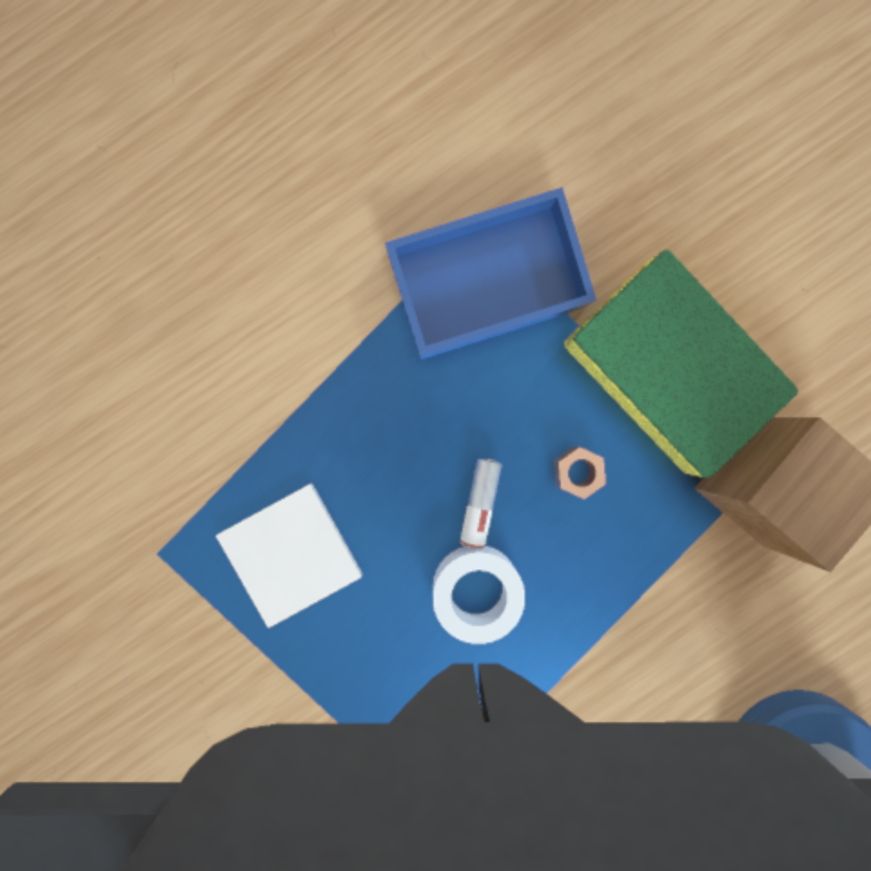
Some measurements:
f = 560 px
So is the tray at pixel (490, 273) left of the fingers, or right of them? right
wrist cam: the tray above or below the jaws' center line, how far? up by 13.7 cm
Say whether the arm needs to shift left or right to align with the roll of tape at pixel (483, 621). right
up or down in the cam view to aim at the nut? up
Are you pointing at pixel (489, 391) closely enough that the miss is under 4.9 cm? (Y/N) N
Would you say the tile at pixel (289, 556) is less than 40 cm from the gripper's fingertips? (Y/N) Y
